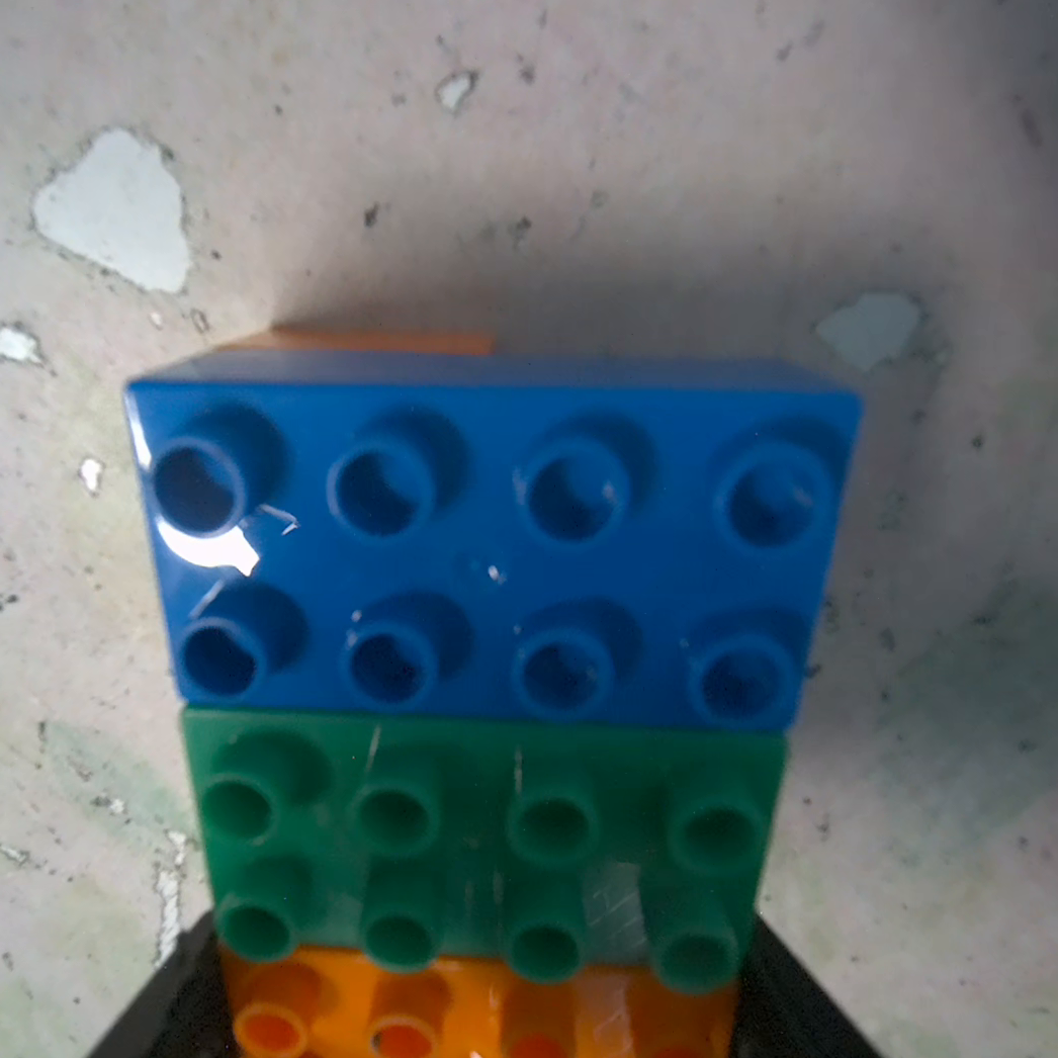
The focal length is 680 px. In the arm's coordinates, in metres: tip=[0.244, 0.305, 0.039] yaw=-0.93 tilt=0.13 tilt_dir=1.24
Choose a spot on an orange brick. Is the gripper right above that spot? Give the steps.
Orange brick: at (487, 1045)
Where the gripper would land: (461, 930)
Gap right in the image ≈ 0.005 m
Gap up in the image ≈ -0.002 m
Image right, in the arm's axes = (cos(yaw), sin(yaw)) = (cos(-0.93), sin(-0.93)) = (0.598, -0.802)
Image up, in the arm's axes = (-sin(yaw), cos(yaw)) = (0.802, 0.598)
Move = gap right · image right + gap up · image up = 0.005 · (0.598, -0.802) + (-0.002) · (0.802, 0.598) = (0.001, -0.005) m
Target = tip + move = (0.244, 0.305) + (0.001, -0.005) = (0.245, 0.300) m
Distance to move = √(0.001² + (-0.005)²) = 0.005 m
Lined up (within 0.02 m)? 0.005 < 0.02, so yes
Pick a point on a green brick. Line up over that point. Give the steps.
Green brick: at (487, 839)
Where the gripper would land: (461, 930)
Gap right in the image ≈ 0.004 m
Gap up in the image ≈ 0.026 m
Image right, in the arm's axes = (cos(yaw), sin(yaw)) = (cos(-0.93), sin(-0.93)) = (0.598, -0.802)
Image up, in the arm's axes = (-sin(yaw), cos(yaw)) = (0.802, 0.598)
Move = gap right · image right + gap up · image up = 0.004 · (0.598, -0.802) + 0.026 · (0.802, 0.598) = (0.023, 0.012) m
Target = tip + move = (0.244, 0.305) + (0.023, 0.012) = (0.267, 0.317) m
Distance to move = √(0.023² + 0.012²) = 0.026 m
Lined up before moving (within 0.02 m)? 0.026 ≥ 0.02, so no
